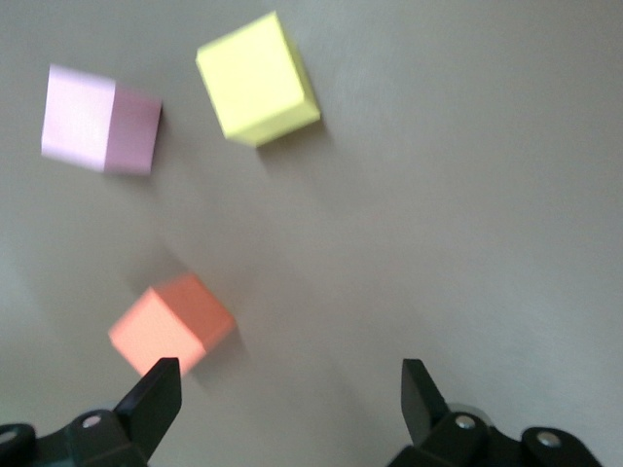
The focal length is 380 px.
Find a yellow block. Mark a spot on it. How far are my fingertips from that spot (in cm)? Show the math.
Where the fingertips would meet: pixel (290, 380), depth ≈ 16.4 cm
Yellow block: pixel (258, 78), depth ≈ 25.4 cm
Forward = object depth - fingertip depth = 25.4 - 16.4 = 9.0 cm
Right of the fingertips ≈ -2.8 cm
Down from the fingertips ≈ -17.0 cm
Distance = √(forward² + right² + down²) = √(9.0² + (-2.8)² + (-17.0)²) = 19.4 cm
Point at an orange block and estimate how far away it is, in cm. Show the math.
Position in the image: (170, 326)
Edges: (131, 364), (210, 292)
Apparent size = √((210 - 131)² + (364 - 292)²) = 107 px
Physical size ≈ 8.6 cm
Distance = focal length · physical size / apparent size = 380 · 8.6 / 107 = 30.5 cm
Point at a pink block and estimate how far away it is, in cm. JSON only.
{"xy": [97, 120], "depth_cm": 28.5}
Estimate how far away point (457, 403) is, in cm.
31.7
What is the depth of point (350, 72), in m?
0.300
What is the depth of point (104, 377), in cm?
38.6
